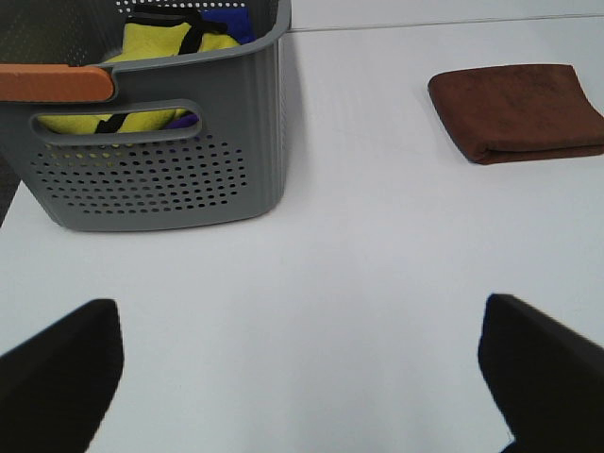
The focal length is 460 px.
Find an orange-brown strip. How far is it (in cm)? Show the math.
Location: (57, 82)
Endpoints: (57, 64), (57, 102)
Span in pixels = 102 - 64 = 38 px
Physical span: about 2.3 cm
Depth = focal length * physical span / span in pixels = 460 * 2.3 / 38 = 27.8 cm
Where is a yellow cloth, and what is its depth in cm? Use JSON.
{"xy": [161, 48], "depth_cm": 50.0}
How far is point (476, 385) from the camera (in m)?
0.340
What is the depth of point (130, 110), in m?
0.312
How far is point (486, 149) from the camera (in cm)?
46.8
